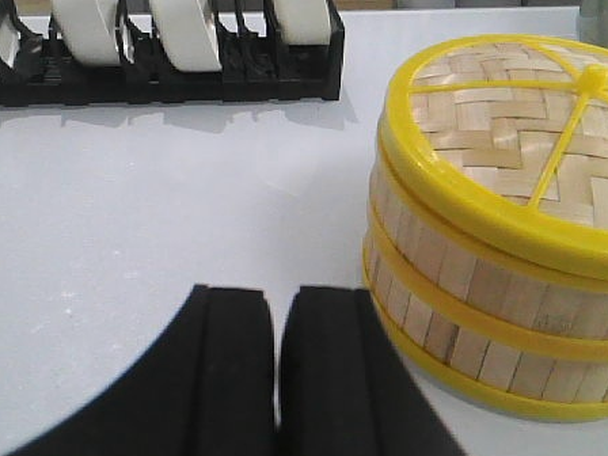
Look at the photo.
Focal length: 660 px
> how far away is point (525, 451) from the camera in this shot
It's 39.6 cm away.
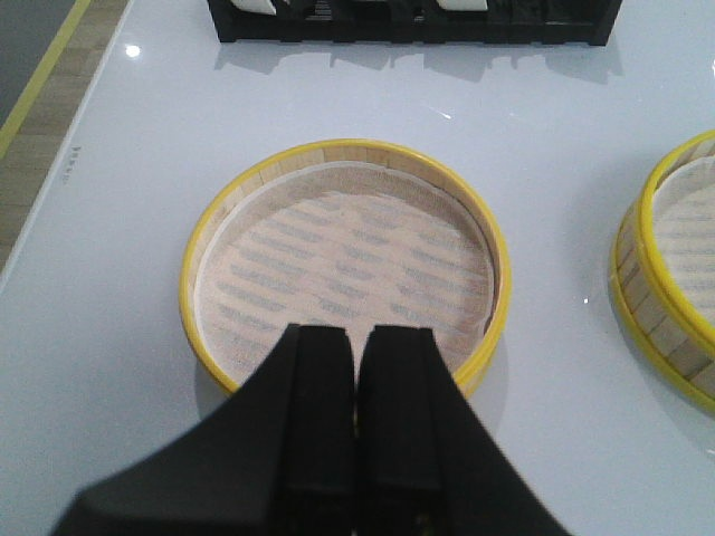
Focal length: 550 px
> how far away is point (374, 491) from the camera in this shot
It's 7.3 cm away.
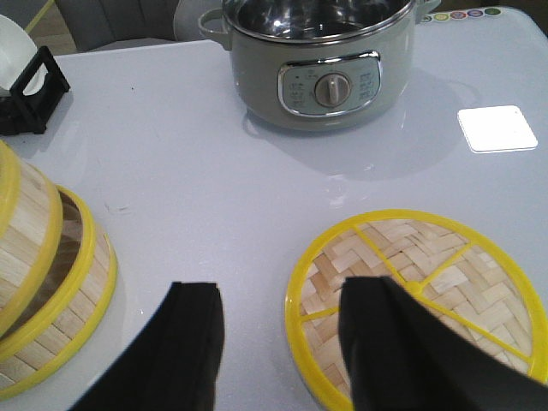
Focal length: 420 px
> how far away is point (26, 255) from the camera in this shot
It's 32.9 cm away.
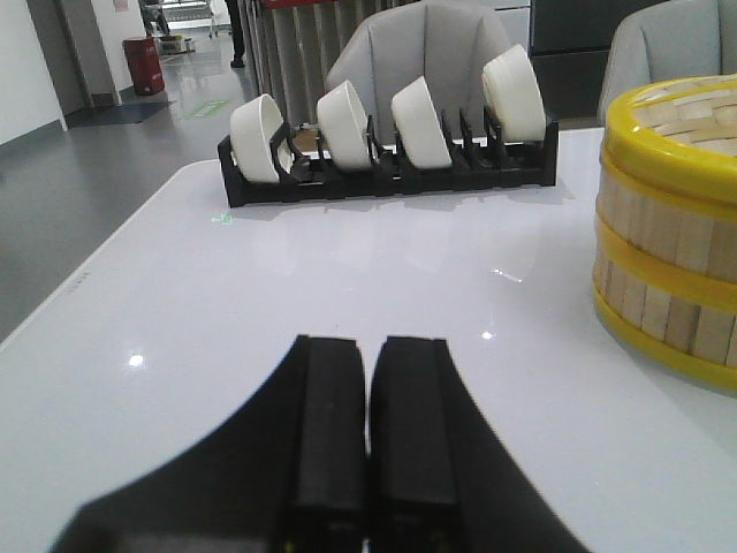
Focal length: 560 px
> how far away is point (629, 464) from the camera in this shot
It's 30.6 cm away.
